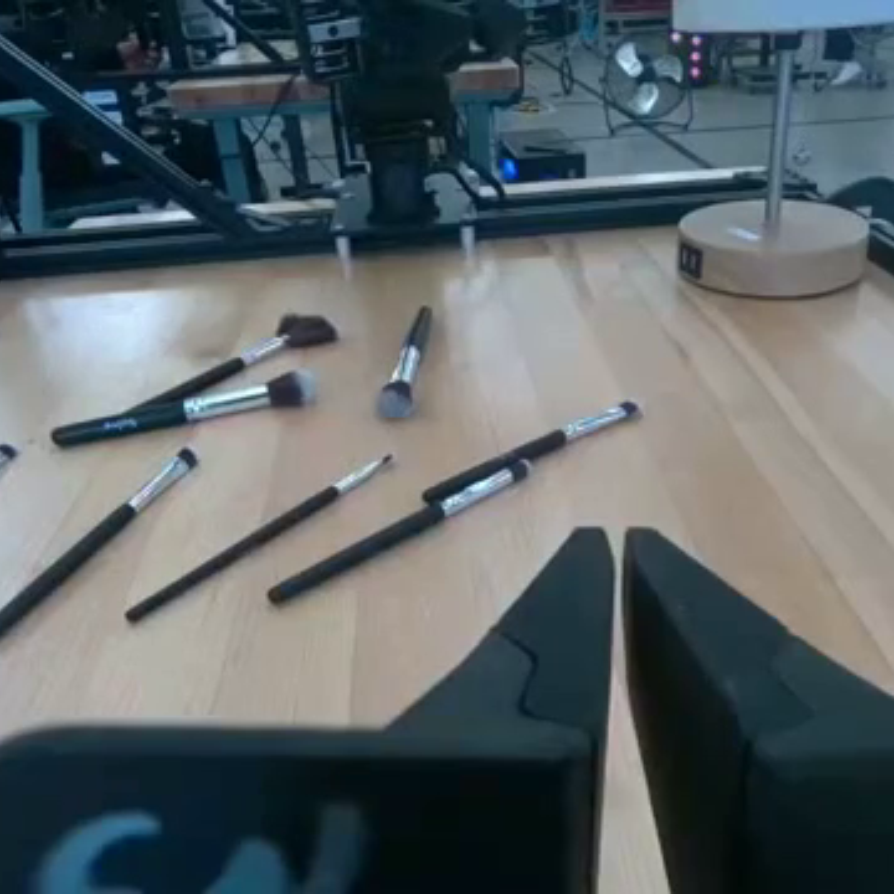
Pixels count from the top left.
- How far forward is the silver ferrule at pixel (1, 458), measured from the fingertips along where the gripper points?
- Approximately 30.5 cm.
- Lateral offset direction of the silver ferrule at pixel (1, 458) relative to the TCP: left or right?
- Left.
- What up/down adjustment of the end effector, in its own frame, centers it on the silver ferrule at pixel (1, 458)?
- Down: 10.2 cm.
